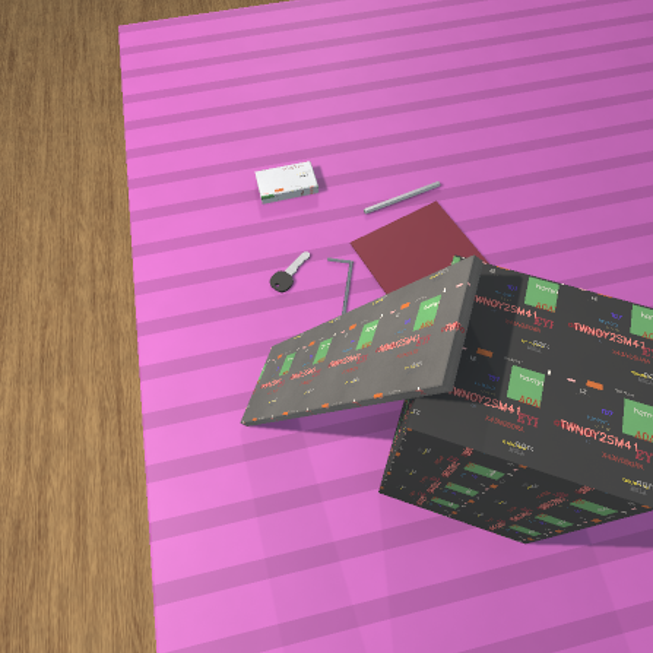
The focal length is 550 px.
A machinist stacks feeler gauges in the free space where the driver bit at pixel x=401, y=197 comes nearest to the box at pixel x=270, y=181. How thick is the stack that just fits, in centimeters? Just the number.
5
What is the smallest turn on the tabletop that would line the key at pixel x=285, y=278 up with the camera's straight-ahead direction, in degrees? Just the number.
40
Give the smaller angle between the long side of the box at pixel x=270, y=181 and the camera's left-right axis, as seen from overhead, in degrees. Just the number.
14
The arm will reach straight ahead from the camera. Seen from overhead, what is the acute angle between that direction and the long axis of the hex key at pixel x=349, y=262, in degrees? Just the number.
9
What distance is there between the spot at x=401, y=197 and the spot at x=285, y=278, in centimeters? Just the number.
14
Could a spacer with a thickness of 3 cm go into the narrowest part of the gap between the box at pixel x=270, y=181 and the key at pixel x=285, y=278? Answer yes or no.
yes
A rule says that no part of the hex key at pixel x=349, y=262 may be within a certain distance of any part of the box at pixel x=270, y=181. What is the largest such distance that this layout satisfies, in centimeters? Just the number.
7
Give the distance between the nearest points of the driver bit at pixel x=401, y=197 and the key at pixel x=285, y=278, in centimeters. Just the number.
7
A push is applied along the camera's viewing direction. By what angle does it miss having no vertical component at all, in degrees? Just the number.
64
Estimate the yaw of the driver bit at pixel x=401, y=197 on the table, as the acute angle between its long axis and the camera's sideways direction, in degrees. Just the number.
24
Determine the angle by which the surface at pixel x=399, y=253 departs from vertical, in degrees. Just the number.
90
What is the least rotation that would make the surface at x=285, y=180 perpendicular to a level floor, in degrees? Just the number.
90
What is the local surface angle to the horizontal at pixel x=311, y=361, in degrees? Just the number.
58
